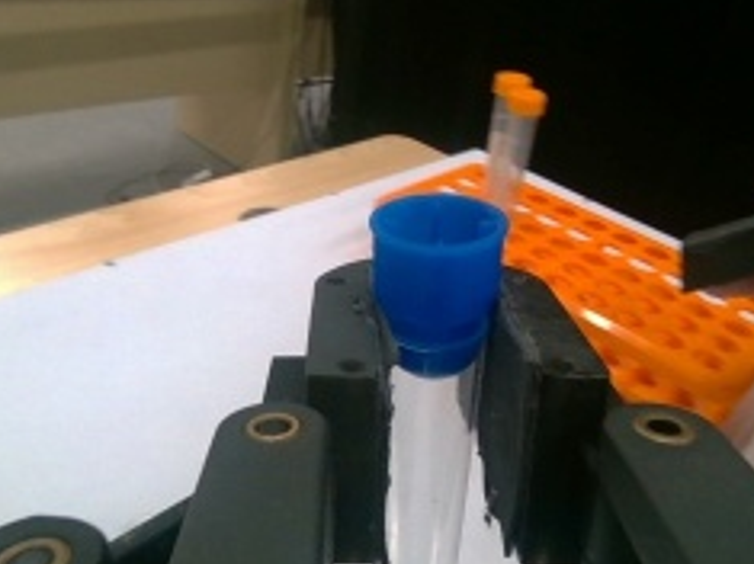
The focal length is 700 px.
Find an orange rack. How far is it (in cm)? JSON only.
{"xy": [685, 344], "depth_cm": 36.2}
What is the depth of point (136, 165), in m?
2.064
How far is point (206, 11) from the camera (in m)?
1.643
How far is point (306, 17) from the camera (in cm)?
179.2
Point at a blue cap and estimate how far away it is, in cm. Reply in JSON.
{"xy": [415, 222], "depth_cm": 10.2}
